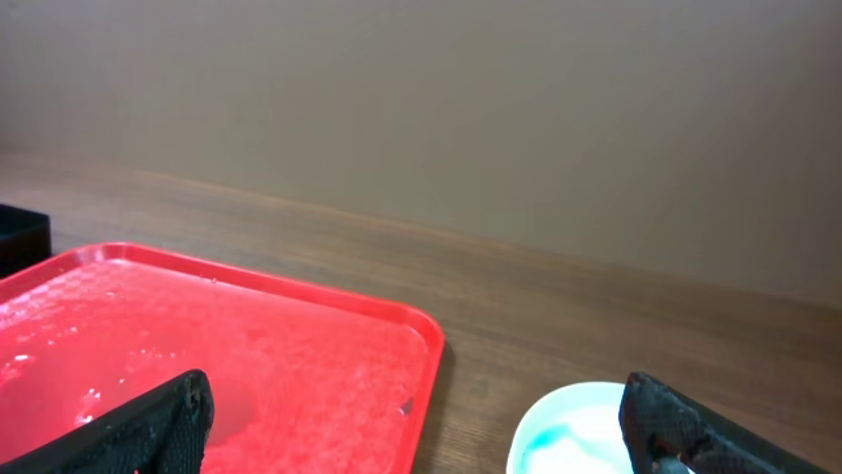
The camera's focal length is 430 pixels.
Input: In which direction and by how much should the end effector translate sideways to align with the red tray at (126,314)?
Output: left 267 mm
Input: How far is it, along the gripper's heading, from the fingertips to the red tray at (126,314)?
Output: about 249 mm
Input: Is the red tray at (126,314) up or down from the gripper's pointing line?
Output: down
